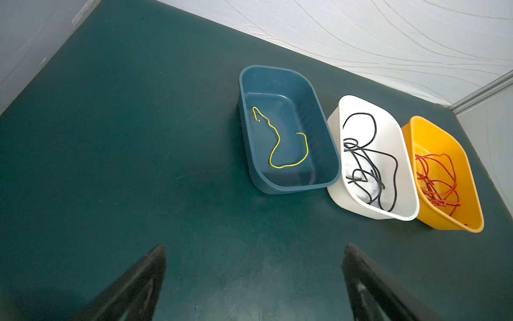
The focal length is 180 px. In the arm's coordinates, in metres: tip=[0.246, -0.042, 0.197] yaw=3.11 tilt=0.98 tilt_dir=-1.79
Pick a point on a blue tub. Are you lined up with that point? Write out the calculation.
Blue tub: at (276, 89)
Going straight down, the gripper lands at: (214, 257)
Error right in the picture ≈ 0.110 m
Error up in the picture ≈ 0.320 m
Picture right, in the arm's axes = (cos(yaw), sin(yaw)) = (cos(3.11), sin(3.11)) = (-1.000, 0.032)
Picture up, in the arm's axes = (-sin(yaw), cos(yaw)) = (-0.032, -1.000)
Move = error right × picture right + error up × picture up = 0.110 × (-1.000, 0.032) + 0.320 × (-0.032, -1.000) = (-0.120, -0.316) m
Goal = tip + move = (0.246, -0.042) + (-0.120, -0.316) = (0.126, -0.358) m
Length of the move = √((-0.120)² + (-0.316)²) = 0.338 m
Lined up (within 0.02 m)? 0.338 ≥ 0.02, so no
